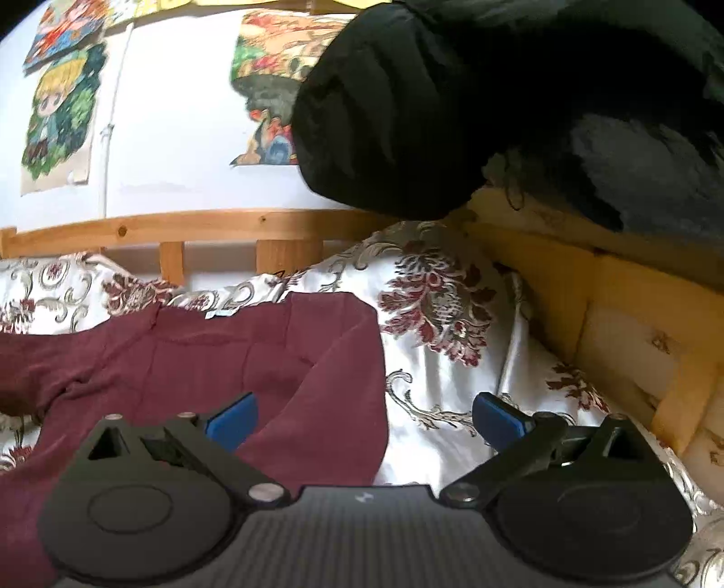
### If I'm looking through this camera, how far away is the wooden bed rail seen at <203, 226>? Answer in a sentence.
The distance from the camera to the wooden bed rail seen at <203, 226> is 21.2 inches.

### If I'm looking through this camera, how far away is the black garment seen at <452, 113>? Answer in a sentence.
The distance from the camera to the black garment seen at <452, 113> is 10.9 inches.

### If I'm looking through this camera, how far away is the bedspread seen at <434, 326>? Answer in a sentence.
The distance from the camera to the bedspread seen at <434, 326> is 14.6 inches.

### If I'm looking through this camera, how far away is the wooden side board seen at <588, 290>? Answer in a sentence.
The distance from the camera to the wooden side board seen at <588, 290> is 12.4 inches.

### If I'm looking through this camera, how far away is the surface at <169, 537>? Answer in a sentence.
The distance from the camera to the surface at <169, 537> is 1.5 inches.

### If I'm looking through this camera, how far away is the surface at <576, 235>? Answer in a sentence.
The distance from the camera to the surface at <576, 235> is 12.8 inches.

